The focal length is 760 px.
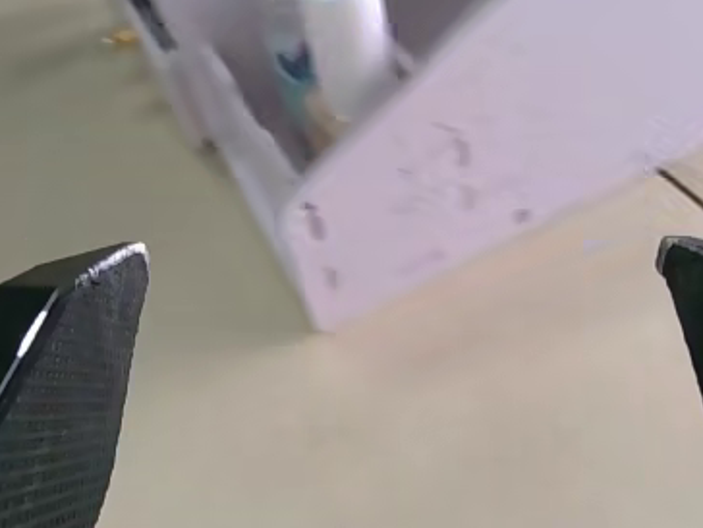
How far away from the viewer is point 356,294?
0.889 ft

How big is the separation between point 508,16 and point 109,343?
0.170 meters

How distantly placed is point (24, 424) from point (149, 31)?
0.275 m

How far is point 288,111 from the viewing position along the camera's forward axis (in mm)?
284

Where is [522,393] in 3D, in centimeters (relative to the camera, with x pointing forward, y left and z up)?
(25.1, -5.5, -4.1)

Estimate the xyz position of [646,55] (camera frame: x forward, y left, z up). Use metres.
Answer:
(0.251, -0.099, 0.070)

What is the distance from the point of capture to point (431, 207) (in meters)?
0.256

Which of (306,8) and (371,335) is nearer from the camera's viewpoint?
(306,8)

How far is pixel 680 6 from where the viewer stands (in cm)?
24.3

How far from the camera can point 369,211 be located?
0.244 metres

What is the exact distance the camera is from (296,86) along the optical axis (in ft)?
0.890

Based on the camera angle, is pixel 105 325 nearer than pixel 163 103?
Yes

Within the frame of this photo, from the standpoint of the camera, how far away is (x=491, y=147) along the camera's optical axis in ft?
0.819

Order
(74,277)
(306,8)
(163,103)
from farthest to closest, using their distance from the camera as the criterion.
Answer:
(163,103) → (306,8) → (74,277)

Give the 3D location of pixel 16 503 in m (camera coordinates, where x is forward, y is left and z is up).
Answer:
(0.062, 0.027, -0.019)

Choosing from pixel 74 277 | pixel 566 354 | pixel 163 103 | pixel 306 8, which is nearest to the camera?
pixel 74 277

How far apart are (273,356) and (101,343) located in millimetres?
196

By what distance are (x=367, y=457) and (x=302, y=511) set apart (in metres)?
0.026

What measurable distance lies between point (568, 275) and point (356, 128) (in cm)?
10.5

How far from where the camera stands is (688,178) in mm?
297

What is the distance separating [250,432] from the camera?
0.843 feet

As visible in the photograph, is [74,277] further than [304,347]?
No
